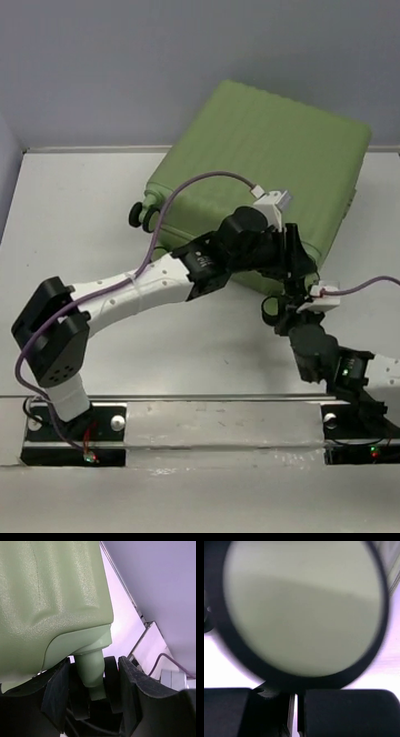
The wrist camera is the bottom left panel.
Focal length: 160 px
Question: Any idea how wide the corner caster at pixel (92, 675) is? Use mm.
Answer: 18 mm

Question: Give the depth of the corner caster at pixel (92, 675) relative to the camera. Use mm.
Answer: 125 mm

